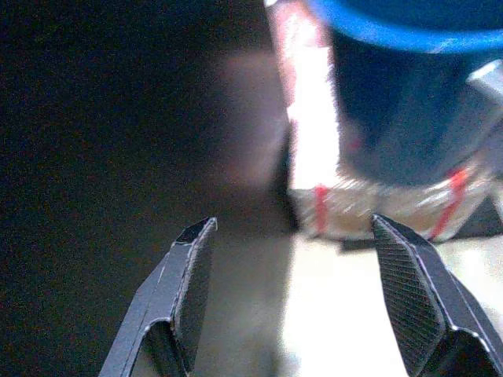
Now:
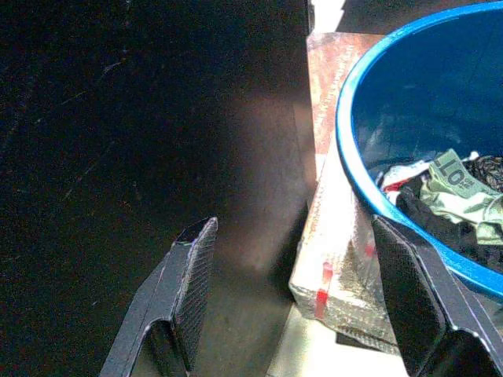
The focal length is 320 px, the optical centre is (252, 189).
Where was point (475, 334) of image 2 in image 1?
on the gripper
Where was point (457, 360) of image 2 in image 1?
on the gripper
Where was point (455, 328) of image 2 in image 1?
on the gripper
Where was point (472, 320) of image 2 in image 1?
on the gripper
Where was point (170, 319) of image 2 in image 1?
on the gripper
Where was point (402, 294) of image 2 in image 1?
on the gripper
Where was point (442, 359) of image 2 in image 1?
on the gripper
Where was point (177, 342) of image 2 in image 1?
on the gripper
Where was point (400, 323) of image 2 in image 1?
on the gripper
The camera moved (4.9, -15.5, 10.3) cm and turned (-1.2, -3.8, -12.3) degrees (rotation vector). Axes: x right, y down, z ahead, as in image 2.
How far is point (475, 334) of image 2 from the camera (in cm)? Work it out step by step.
In image 1: it moves with the camera, so can't triangulate
Depth by eye ≈ 6.4 cm
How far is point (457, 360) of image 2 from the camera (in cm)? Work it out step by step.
In image 1: it moves with the camera, so can't triangulate
Depth by eye ≈ 6.7 cm
